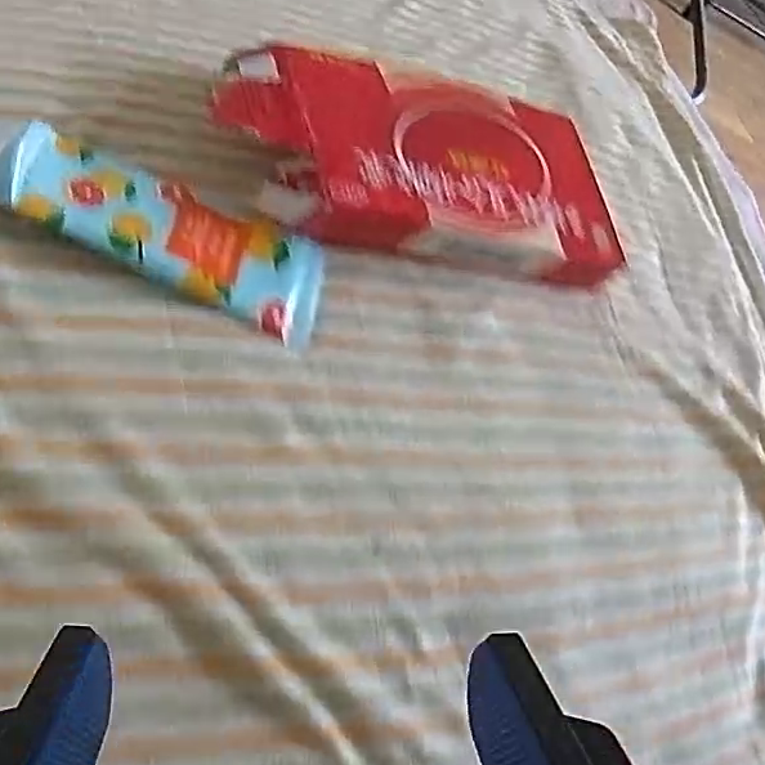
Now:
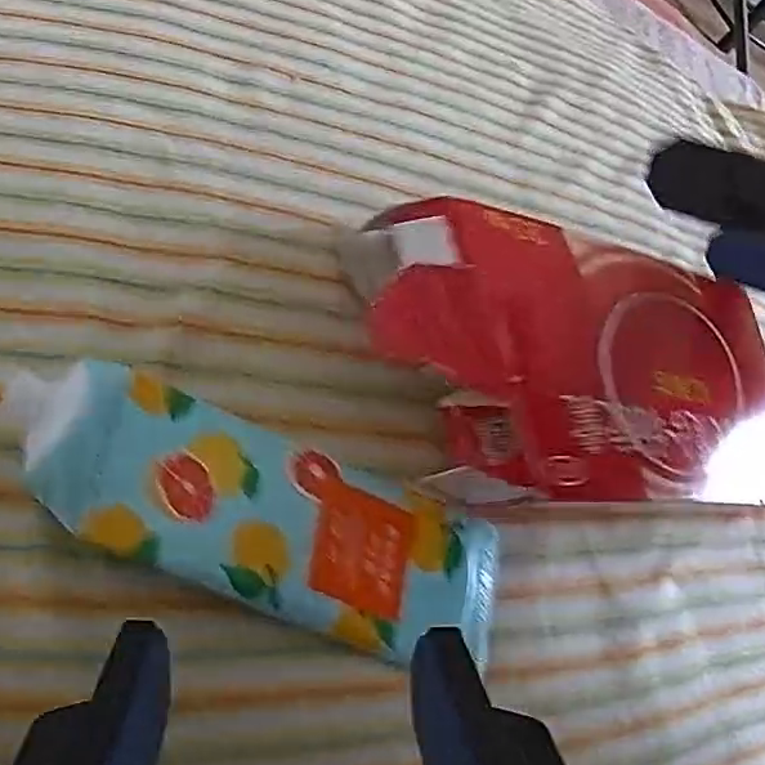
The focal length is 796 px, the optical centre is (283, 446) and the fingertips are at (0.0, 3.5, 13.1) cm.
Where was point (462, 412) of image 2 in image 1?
[290, 174]
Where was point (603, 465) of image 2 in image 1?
[391, 195]
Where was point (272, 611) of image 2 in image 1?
[138, 262]
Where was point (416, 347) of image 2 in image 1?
[242, 117]
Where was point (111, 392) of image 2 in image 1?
[41, 142]
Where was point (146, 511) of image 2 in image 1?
[58, 199]
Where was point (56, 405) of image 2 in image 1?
[5, 142]
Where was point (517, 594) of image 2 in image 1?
[337, 291]
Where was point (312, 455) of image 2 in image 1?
[174, 184]
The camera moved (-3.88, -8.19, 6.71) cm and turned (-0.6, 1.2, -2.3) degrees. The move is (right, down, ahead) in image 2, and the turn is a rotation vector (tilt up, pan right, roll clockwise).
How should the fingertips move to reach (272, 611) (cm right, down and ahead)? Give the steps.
In image 1: (138, 262)
Lens distortion: small
Corrected for the turn = (138, 262) rotated by (0.6, -1.2, 2.3) degrees = (128, 246)
Shift in y = 246 - 611 = -365 px
Pixels from centre = 246 - 446 = -200 px
Depth = (focal length * move down - pixels from centre * move ahead) / shift = (796 * (-8.19) - (-200) * 6.71) / (-365) = (-6519.24 - (-1342)) / (-365) = -5177.24 / (-365) = 14.2 cm
Right of the camera = (x - centre x) * depth / focal length = (272 - 283) * 14.2 / 796 = -0.2 cm
Down from the camera = (y - centre y) * depth / focal length = (611 - 446) * 14.2 / 796 = 2.9 cm
From the fingertips = (right, down, depth) - fingertips = (-0.2, 2.9, 14.2) - (0.0, 3.5, 13.1) = (-0.2, -0.6, 1.1) cm
Between the fingers? maybe
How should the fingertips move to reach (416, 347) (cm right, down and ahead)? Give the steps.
In image 1: (242, 117)
Lens distortion: too large to triangulate
Estimated depth: about 15.3 cm
Right of the camera = (x - centre x) * depth / focal length = (416 - 283) * 15.3 / 796 = 2.6 cm
Down from the camera = (y - centre y) * depth / focal length = (347 - 446) * 15.3 / 796 = -1.9 cm
From the fingertips = (right, down, depth) - fingertips = (2.6, -1.9, 15.3) - (0.0, 3.5, 13.1) = (2.6, -5.4, 2.2) cm
Between the fingers? no
